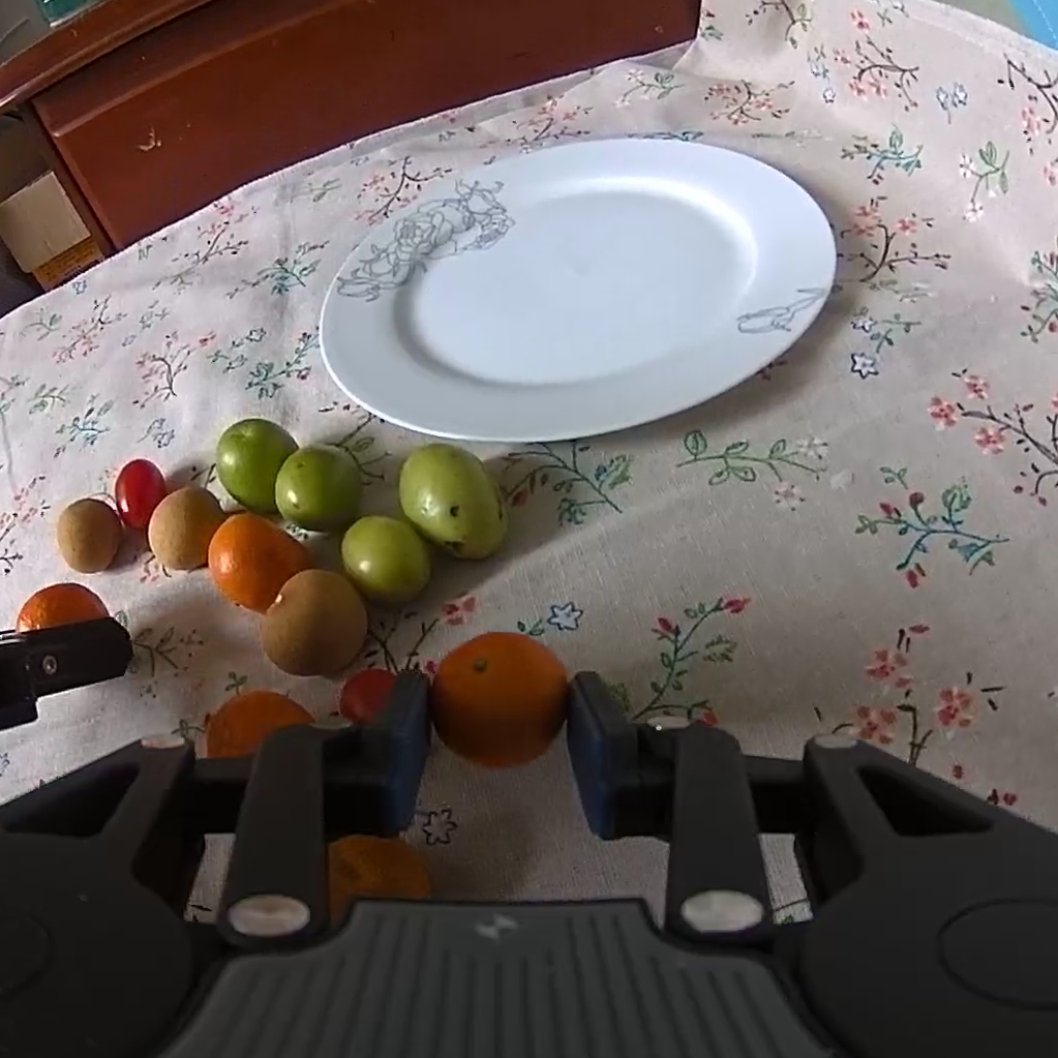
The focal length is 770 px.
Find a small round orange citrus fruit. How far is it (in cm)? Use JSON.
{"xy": [502, 688], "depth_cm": 13.4}
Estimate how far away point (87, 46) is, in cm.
33.7
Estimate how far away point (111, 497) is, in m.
0.299
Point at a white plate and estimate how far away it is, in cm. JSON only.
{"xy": [599, 286], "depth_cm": 28.9}
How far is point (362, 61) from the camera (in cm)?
39.5
